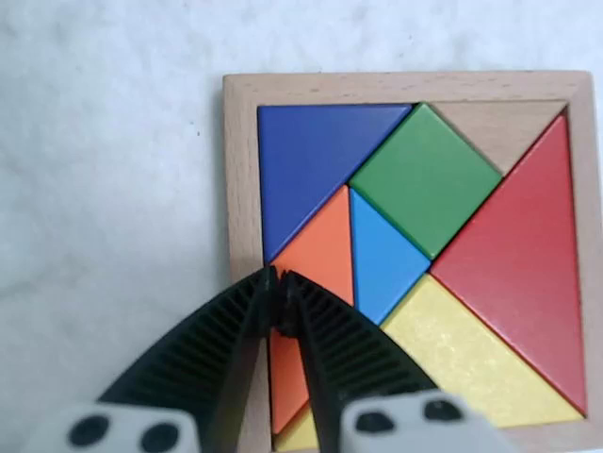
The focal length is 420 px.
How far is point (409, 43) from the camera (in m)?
0.14
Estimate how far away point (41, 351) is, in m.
0.13
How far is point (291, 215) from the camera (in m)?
0.13
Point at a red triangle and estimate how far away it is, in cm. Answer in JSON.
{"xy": [518, 274], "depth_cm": 13.4}
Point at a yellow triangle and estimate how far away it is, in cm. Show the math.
Pixel: (462, 350)
Endpoints: (403, 301), (537, 424)
Size in the image = sqrt((537 - 403)^2 + (424 - 301)^2) = 182 px
Actual size ≈ 5.8 cm
Distance from the camera = focal length * actual size / size in the image = 420 * 5.8 / 182 = 13.4 cm
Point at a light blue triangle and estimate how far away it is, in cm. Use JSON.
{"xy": [382, 265], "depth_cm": 12.8}
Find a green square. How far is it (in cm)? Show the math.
Pixel: (424, 180)
Endpoints: (385, 141), (468, 218)
Size in the image = sqrt((468 - 385)^2 + (218 - 141)^2) = 113 px
Actual size ≈ 3.5 cm
Distance from the camera = focal length * actual size / size in the image = 420 * 3.5 / 113 = 13.0 cm
